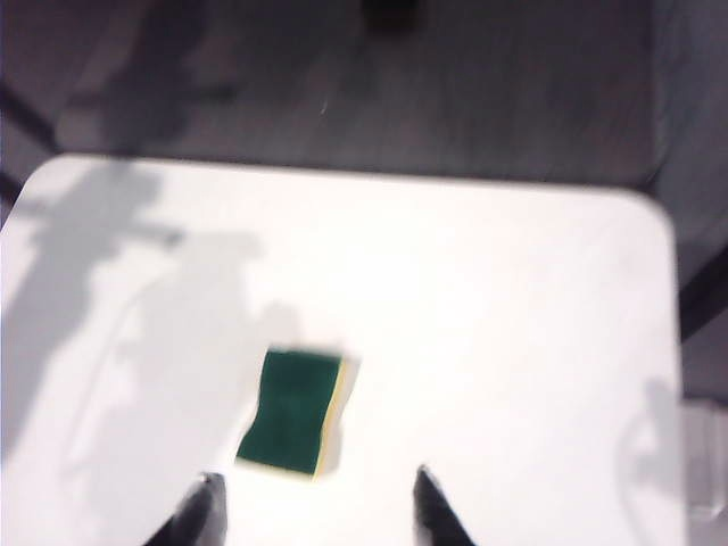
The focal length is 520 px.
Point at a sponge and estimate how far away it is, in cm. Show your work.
Location: (294, 412)
Opposite edges: (280, 471), (314, 351)
Apparent size = √((314 − 280)² + (471 − 351)²) = 125 px
True size ≈ 10.2 cm
Depth = focal length × true size / apparent size = 520 × 10.2 / 125 = 42.4 cm
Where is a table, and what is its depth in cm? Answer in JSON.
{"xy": [512, 341], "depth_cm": 45.7}
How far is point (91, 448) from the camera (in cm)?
48.7
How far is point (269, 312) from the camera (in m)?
0.512
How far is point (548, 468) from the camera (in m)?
0.411
